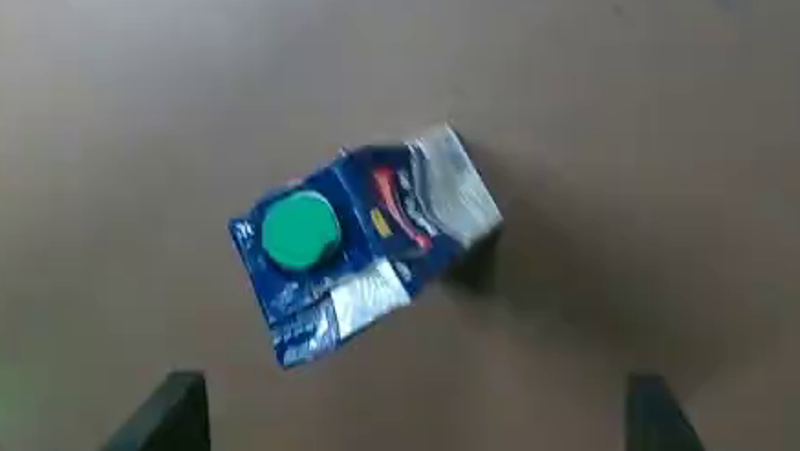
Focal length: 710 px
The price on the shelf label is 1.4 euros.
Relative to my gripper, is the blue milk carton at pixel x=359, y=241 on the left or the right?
left
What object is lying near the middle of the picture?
A blue carton
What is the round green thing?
It is a screw cap.
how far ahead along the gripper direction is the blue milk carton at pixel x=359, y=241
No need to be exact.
approximately 6 inches
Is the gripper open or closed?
The gripper is open.
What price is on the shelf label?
The price on the shelf label is 1.4 euros.
